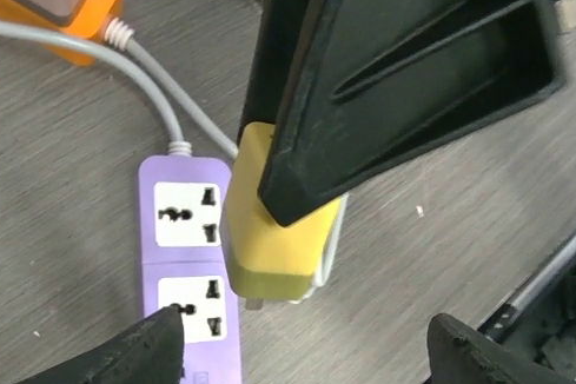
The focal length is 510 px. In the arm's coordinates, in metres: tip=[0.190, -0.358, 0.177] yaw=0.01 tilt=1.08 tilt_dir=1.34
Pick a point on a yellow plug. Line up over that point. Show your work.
Yellow plug: at (272, 251)
Spot straight below the gripper: (205, 328)
Offset right in the image ≈ -0.010 m (measured in the arm's xy plane; from this camera angle, the point appears right of the landing spot)
Offset up in the image ≈ 0.019 m
Image right, in the arm's axes = (cos(yaw), sin(yaw)) = (cos(0.01), sin(0.01)) = (1.000, 0.010)
Image up, in the arm's axes = (-sin(yaw), cos(yaw)) = (-0.010, 1.000)
Move = offset right * image right + offset up * image up = -0.010 * (1.000, 0.010) + 0.019 * (-0.010, 1.000) = (-0.010, 0.019) m
Target = tip + move = (0.190, -0.358) + (-0.010, 0.019) = (0.180, -0.339) m
Distance to move = sqrt((-0.010)^2 + 0.019^2) = 0.021 m
Already lined up (within 0.02 m)? 0.021 >= 0.02, so no
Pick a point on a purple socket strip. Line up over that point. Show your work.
Purple socket strip: at (181, 180)
Spot straight below the gripper: (205, 328)
Offset right in the image ≈ -0.015 m
Offset up in the image ≈ 0.075 m
Image right, in the arm's axes = (cos(yaw), sin(yaw)) = (cos(0.01), sin(0.01)) = (1.000, 0.010)
Image up, in the arm's axes = (-sin(yaw), cos(yaw)) = (-0.010, 1.000)
Move = offset right * image right + offset up * image up = -0.015 * (1.000, 0.010) + 0.075 * (-0.010, 1.000) = (-0.016, 0.075) m
Target = tip + move = (0.190, -0.358) + (-0.016, 0.075) = (0.174, -0.283) m
Distance to move = sqrt((-0.016)^2 + 0.075^2) = 0.077 m
Already lined up (within 0.02 m)? 0.077 >= 0.02, so no
